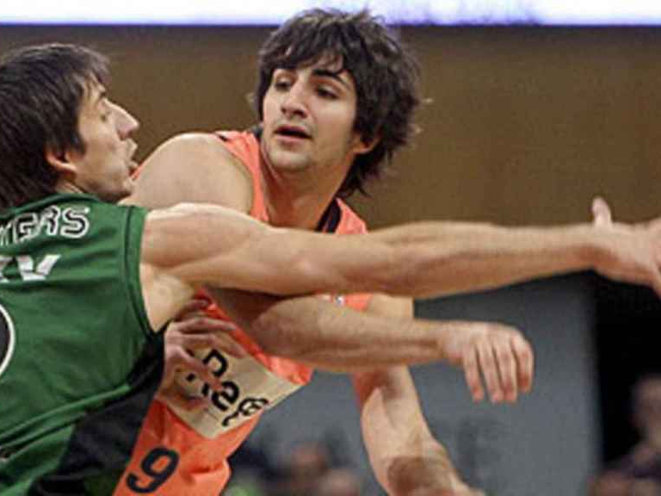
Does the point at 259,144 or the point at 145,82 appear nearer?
the point at 259,144

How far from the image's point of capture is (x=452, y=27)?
17618 millimetres

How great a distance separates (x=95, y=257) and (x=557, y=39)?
37.3ft

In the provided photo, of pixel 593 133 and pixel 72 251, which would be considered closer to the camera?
pixel 72 251

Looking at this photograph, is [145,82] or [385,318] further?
[145,82]

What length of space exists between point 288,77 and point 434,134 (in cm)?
896

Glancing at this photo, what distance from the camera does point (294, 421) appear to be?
18343 millimetres

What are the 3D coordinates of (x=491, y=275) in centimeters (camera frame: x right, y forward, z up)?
(33, 678, -6)

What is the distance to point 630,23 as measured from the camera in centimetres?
1793

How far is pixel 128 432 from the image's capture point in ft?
22.1

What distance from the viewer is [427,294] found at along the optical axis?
276 inches

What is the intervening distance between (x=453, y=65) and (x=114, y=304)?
445 inches

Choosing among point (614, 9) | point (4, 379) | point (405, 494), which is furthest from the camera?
point (614, 9)

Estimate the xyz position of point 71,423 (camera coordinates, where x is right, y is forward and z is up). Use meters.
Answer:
(-0.51, 6.49, -0.34)

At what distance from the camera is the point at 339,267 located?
682 centimetres

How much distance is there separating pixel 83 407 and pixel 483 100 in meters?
11.5

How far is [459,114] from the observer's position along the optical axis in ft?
58.8

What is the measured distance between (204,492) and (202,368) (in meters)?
0.66

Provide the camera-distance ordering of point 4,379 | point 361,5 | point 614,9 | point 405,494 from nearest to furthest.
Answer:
1. point 4,379
2. point 405,494
3. point 361,5
4. point 614,9

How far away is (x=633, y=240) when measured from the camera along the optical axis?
6.50 metres

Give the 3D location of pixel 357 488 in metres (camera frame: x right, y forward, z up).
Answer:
(0.12, 15.30, -1.11)

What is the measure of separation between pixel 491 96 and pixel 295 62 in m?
9.01

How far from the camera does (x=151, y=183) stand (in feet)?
27.3
